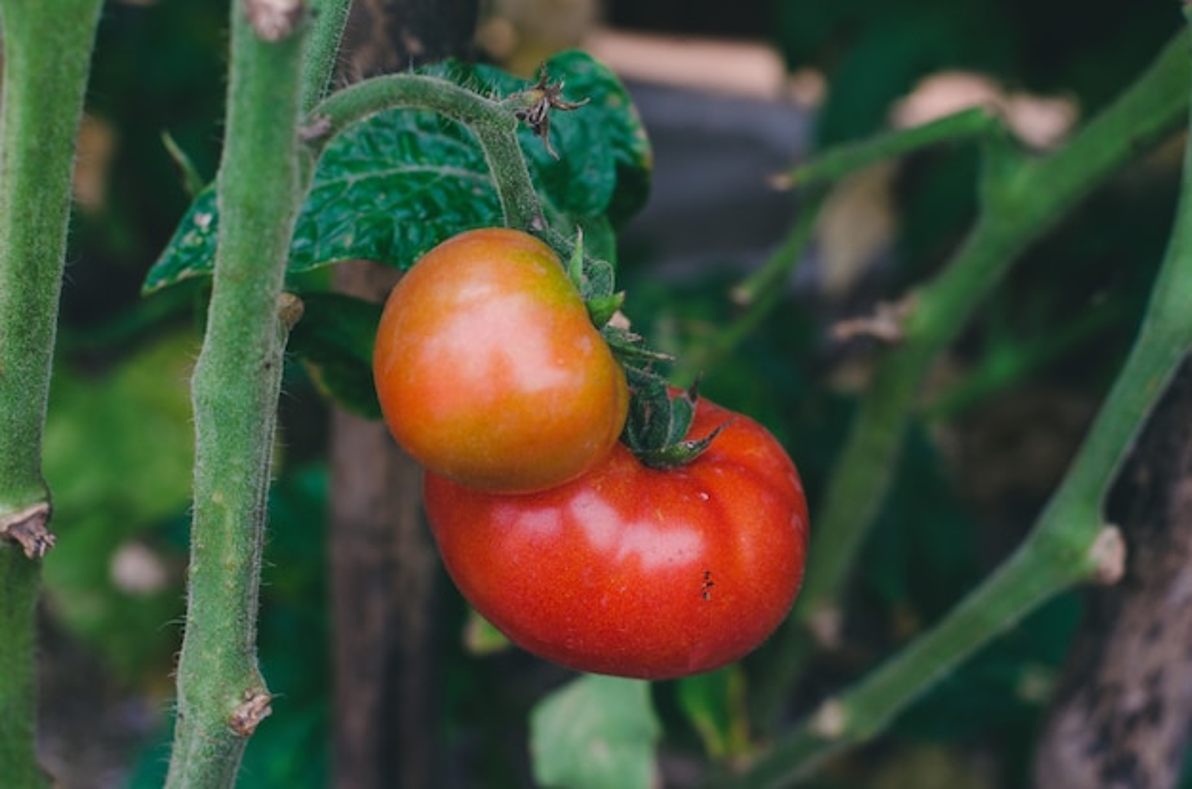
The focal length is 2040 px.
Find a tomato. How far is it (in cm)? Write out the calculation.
Position in the image: (638, 557)
Opposite edges: (452, 576), (806, 534)
Apparent span = √((806 - 452)² + (576 - 534)²) = 356 px
Real span ≈ 7.1 cm
Depth = focal length × real span / apparent span = 2040 × 7.1 / 356 = 40.7 cm
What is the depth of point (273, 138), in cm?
34.4
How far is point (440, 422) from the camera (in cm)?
37.0
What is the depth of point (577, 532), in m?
0.399
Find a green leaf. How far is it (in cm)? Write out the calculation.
Position in the image: (448, 178)
Opposite edges: (151, 269), (642, 128)
Apparent span = √((642 - 151)² + (269 - 128)²) = 511 px
Real span ≈ 11.3 cm
Depth = focal length × real span / apparent span = 2040 × 11.3 / 511 = 45.1 cm
